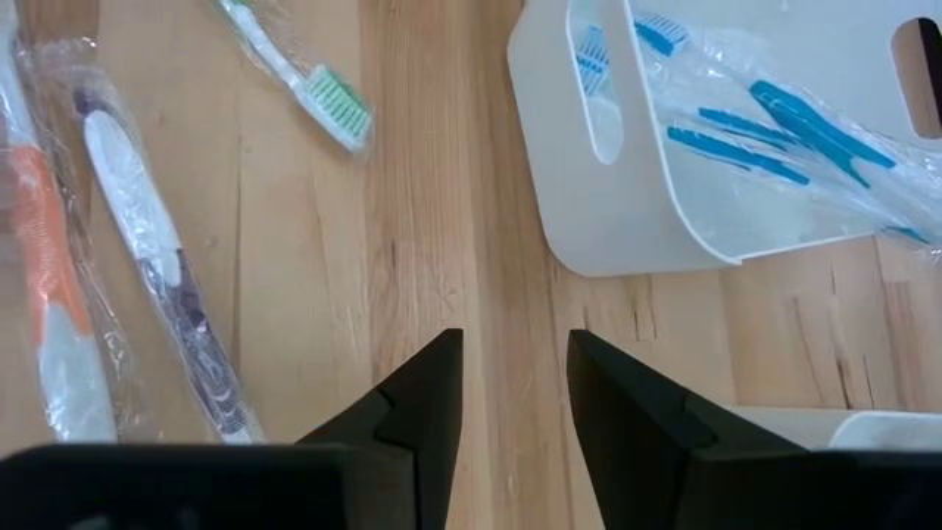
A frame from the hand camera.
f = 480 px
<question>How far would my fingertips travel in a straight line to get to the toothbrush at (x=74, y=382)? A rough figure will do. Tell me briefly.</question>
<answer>Distance is 13 centimetres.</answer>
